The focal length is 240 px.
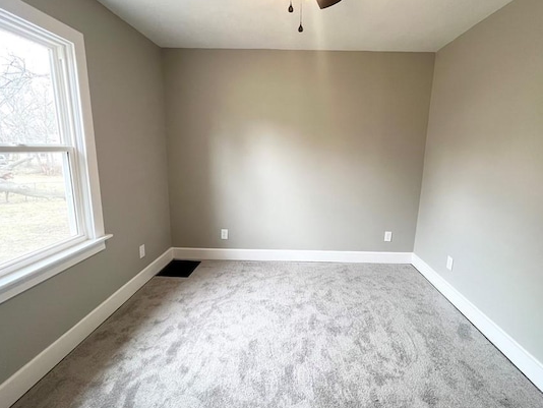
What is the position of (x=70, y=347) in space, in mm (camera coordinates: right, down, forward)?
(-1327, 952, 1798)

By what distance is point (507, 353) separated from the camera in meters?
1.60

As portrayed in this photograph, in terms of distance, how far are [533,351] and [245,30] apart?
3.25 meters

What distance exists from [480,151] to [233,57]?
258cm

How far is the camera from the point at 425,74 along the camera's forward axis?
2.50 metres

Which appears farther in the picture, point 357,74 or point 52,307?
point 357,74

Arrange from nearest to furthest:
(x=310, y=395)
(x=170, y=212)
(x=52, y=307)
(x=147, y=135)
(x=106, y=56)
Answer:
(x=310, y=395), (x=52, y=307), (x=106, y=56), (x=147, y=135), (x=170, y=212)

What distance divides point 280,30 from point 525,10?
1.78 metres

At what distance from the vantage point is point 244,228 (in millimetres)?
3072

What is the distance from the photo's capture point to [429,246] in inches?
102

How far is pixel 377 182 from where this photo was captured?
9.18 ft

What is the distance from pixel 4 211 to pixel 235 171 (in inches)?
72.5

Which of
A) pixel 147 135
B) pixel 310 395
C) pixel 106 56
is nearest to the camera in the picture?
pixel 310 395

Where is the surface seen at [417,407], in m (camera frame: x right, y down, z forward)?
(0.81, 1.11, 1.31)

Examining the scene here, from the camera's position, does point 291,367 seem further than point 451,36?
No

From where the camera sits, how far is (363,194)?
9.34 ft

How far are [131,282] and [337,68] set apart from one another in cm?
301

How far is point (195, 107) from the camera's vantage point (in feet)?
9.22

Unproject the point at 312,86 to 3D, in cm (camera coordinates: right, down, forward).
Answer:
(48, -133, 265)

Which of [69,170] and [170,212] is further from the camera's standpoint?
[170,212]

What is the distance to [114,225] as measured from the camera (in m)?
2.18

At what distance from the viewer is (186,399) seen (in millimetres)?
1434

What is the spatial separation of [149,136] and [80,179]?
877mm
